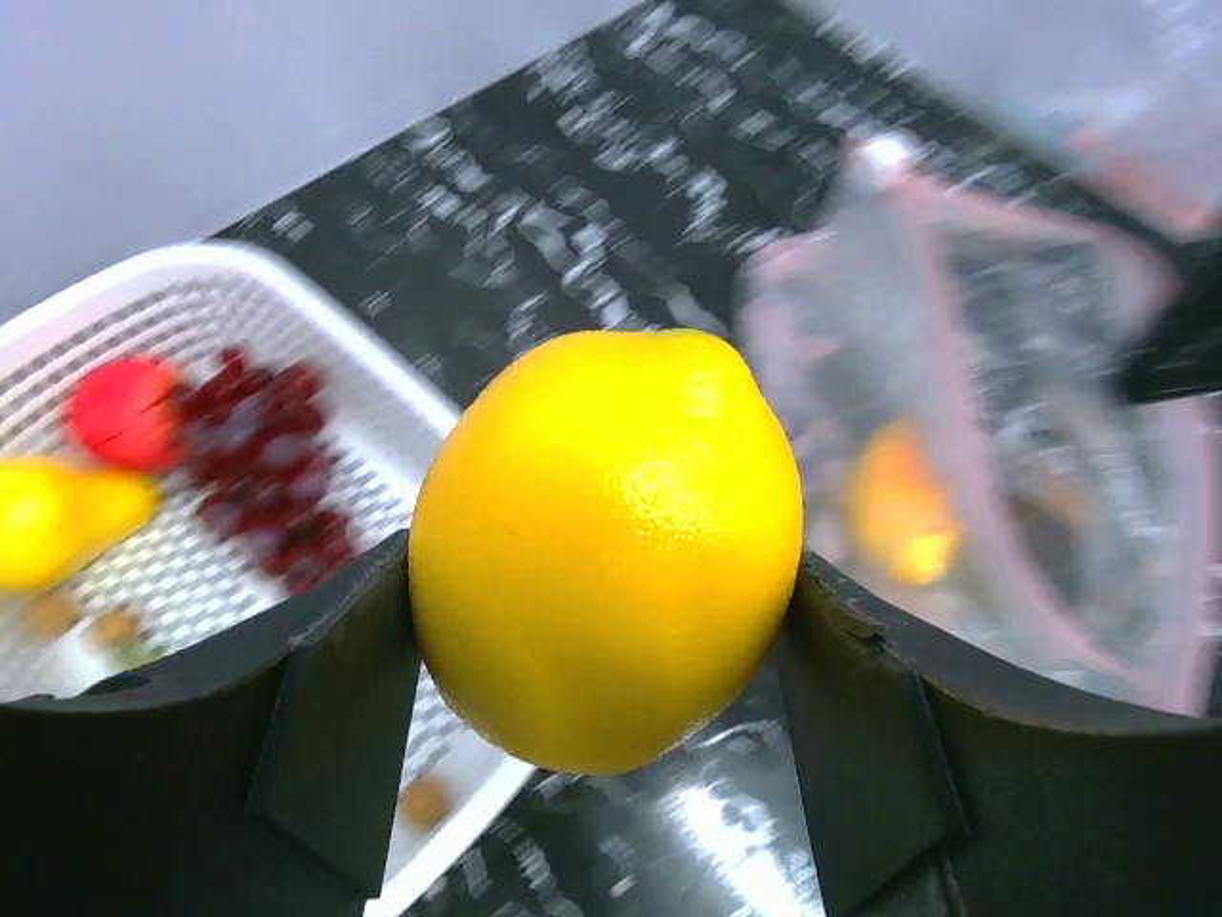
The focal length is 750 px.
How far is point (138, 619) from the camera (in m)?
0.402
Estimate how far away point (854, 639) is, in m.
0.102
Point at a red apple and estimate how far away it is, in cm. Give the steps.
Position in the image: (125, 407)
Edge pixels: (117, 466), (123, 357)
Span in pixels = √((123 - 117)² + (466 - 357)²) = 109 px
True span ≈ 6.3 cm
Depth = focal length × true span / span in pixels = 750 × 6.3 / 109 = 43.3 cm
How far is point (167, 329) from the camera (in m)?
0.442
